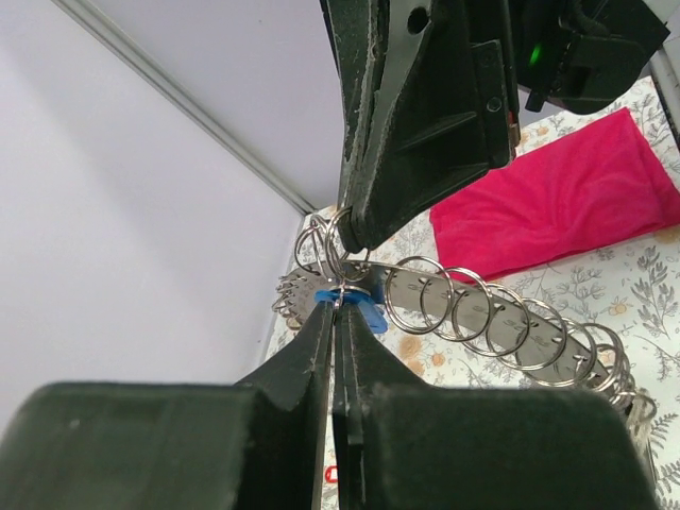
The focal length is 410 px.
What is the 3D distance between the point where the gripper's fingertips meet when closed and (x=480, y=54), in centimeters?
11.2

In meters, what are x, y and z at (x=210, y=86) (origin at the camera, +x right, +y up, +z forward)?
(-0.261, 0.345, 0.813)

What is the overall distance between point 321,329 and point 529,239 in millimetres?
517

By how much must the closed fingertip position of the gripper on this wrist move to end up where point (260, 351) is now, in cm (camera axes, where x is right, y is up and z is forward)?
(-16.7, -17.0, 71.4)

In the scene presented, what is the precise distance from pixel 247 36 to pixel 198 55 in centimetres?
11.3

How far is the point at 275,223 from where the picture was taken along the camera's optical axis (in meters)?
0.984

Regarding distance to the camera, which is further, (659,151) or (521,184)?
(521,184)

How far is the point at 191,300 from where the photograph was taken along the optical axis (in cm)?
76.8

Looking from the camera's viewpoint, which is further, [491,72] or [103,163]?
[103,163]

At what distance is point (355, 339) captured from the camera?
104 millimetres

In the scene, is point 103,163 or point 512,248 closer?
point 512,248

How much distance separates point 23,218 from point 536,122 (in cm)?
80.8

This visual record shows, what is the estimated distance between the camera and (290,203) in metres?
1.034

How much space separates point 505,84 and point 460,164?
0.034m

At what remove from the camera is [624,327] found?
0.444m

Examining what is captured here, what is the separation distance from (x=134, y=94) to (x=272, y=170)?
1.059ft

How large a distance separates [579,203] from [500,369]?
0.240 m

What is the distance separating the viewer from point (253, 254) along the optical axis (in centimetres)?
91.0

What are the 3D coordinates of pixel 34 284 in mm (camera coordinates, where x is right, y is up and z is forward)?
(-438, -33, 581)

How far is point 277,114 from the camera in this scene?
2.756ft

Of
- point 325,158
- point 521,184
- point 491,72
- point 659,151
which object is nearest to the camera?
point 491,72

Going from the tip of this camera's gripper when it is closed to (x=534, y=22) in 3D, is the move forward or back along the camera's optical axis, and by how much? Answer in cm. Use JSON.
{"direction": "forward", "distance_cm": 8.6}

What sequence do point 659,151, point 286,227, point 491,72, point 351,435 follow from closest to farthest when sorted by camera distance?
point 351,435 → point 491,72 → point 659,151 → point 286,227

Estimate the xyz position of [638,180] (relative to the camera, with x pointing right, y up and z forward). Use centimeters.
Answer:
(36.5, 10.0, 50.5)

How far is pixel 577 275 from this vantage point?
0.506 metres

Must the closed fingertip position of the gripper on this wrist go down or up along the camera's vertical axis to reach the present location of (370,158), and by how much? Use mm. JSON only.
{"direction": "up", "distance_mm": 51}

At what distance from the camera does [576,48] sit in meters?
0.223
